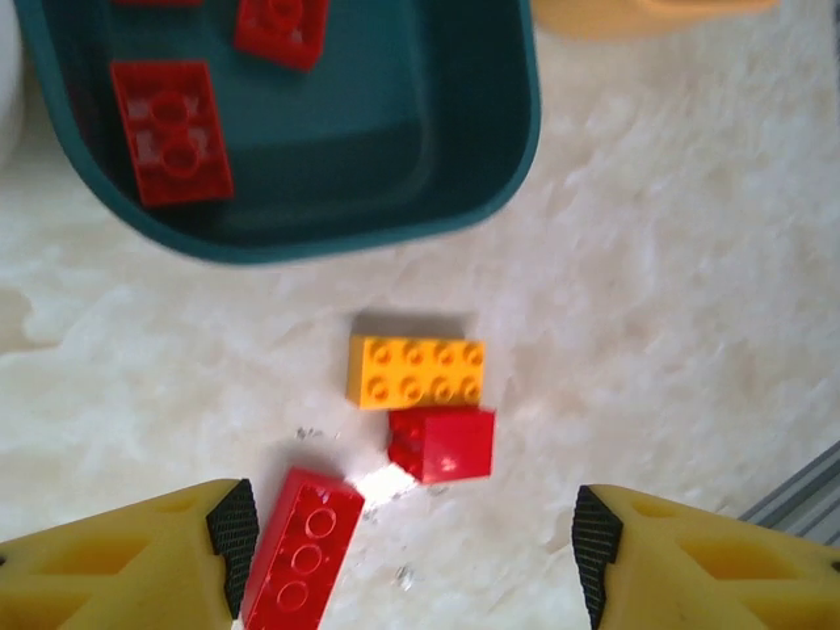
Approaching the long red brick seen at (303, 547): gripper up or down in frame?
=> down
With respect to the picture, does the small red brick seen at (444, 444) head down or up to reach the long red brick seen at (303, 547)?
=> down
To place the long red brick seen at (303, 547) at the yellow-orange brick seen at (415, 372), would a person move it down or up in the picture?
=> up
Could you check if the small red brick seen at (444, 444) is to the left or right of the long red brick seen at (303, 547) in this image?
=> right
